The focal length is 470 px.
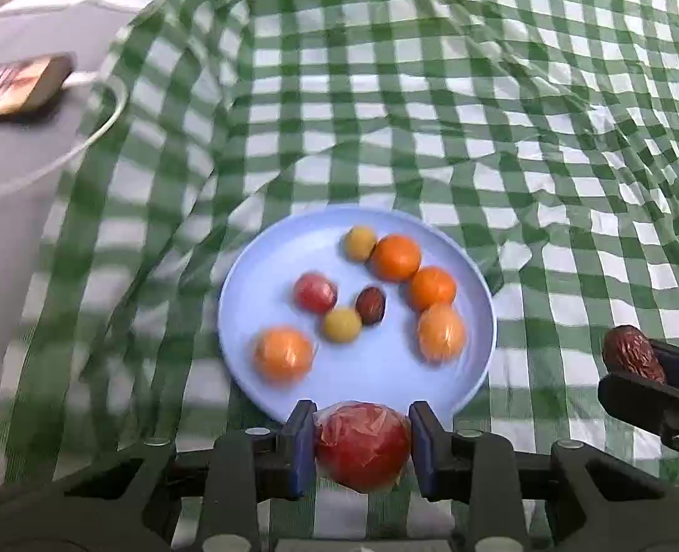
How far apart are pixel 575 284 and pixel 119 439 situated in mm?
376

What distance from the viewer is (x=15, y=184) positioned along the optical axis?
228mm

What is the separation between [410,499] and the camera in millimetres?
267

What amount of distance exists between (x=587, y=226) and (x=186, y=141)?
1.287 ft

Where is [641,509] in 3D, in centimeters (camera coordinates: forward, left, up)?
(5.8, -5.0, -3.8)

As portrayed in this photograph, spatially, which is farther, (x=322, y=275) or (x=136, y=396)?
(x=322, y=275)

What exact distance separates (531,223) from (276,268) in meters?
0.243

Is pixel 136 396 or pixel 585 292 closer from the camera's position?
pixel 136 396

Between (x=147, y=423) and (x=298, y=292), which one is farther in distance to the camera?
(x=298, y=292)

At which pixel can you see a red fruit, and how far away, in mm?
(362, 454), 120 mm

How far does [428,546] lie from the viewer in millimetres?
59

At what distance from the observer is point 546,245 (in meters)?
0.401

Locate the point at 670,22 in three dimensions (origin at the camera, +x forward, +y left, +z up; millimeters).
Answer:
(538, -538, 435)

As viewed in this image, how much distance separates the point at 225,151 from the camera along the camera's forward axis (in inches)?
18.01

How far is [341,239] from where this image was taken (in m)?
0.384

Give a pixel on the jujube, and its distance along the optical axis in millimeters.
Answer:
[632, 354], 142 millimeters

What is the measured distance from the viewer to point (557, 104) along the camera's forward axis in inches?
20.17

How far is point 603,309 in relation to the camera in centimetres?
35.7

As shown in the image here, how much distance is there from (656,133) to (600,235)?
0.268 metres
